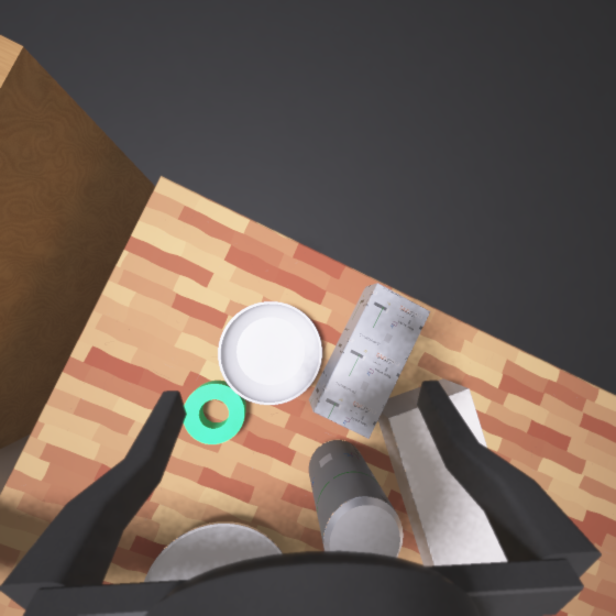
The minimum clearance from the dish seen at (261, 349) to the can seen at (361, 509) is 7 cm.
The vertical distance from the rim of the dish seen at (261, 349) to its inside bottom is 2 cm.
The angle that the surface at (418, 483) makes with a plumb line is 90°.
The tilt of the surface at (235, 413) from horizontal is 0°.
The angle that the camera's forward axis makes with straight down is 6°.
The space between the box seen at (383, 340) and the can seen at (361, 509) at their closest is 2 cm.
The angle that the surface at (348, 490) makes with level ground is 90°.
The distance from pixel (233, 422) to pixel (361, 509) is 16 cm.
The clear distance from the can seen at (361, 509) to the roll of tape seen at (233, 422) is 9 cm.
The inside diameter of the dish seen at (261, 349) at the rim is 11 cm.
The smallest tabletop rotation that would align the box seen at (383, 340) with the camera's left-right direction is 63°.
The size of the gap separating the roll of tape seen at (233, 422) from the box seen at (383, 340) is 7 cm.
